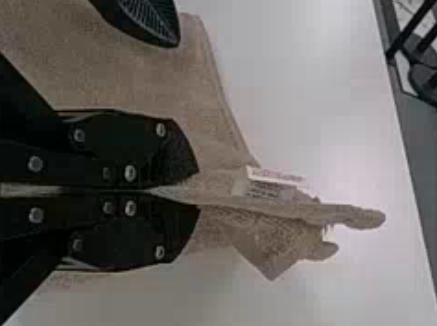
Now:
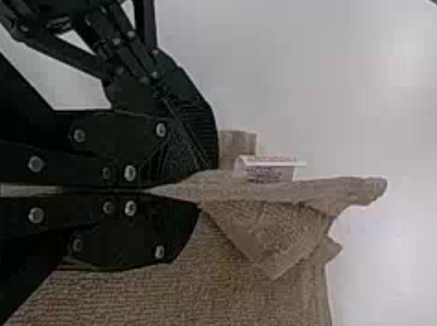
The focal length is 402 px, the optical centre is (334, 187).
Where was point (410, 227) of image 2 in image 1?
[335, 129]
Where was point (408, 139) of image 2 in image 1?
[328, 59]
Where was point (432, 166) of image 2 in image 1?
[351, 81]
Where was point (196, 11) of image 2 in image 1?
out of view
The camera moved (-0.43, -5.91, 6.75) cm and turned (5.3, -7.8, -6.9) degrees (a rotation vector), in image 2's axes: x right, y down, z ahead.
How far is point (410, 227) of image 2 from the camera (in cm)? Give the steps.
Match in image 1: (335, 129)
Lens distortion: small
With the camera's turn undone = (335, 129) rotated by (-5.3, 7.8, 6.9) degrees = (395, 170)
Shift in y = 170 − 227 = -57 px
Pixels from centre = 170 − 187 = -17 px
Depth = (focal length × move down − pixels from centre × move ahead) / shift = (402 × (-5.91) − (-17) × 6.75) / (-57) = (-2375.82 − (-114.75)) / (-57) = -2261.07 / (-57) = 39.7 cm
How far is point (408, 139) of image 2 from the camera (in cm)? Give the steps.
Match in image 1: (328, 59)
Lens distortion: small
With the camera's turn undone = (328, 59) rotated by (-5.3, 7.8, 6.9) degrees = (395, 101)
Shift in y = 101 − 139 = -38 px
Pixels from centre = 101 − 187 = -86 px
Depth = (focal length × move down − pixels from centre × move ahead) / shift = (402 × (-5.91) − (-86) × 6.75) / (-38) = (-2375.82 − (-580.5)) / (-38) = -1795.32 / (-38) = 47.2 cm
